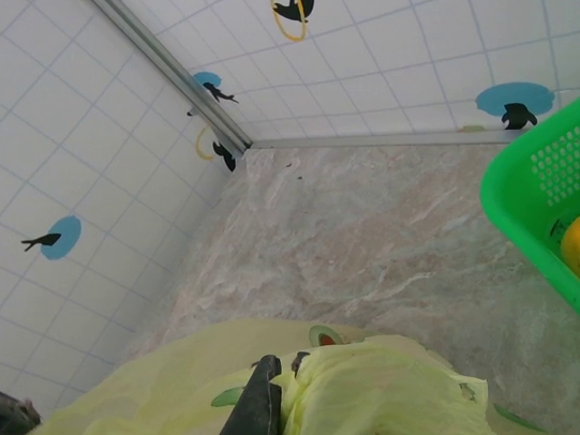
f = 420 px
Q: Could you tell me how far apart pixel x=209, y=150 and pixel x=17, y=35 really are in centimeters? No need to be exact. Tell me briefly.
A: Around 40 centimeters, point to point.
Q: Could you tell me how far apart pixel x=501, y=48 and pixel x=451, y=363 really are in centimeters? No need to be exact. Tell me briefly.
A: Around 35 centimeters, point to point.
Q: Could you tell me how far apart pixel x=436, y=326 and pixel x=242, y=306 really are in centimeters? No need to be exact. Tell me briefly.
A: Around 30 centimeters, point to point.
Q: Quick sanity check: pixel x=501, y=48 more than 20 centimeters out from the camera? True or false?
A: true
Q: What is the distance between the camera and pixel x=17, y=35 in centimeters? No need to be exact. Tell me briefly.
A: Depth: 64 centimeters.
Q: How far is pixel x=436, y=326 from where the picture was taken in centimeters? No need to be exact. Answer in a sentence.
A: It's roughly 46 centimeters from the lens.
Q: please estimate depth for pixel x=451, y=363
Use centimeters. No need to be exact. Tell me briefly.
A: Roughly 42 centimeters.
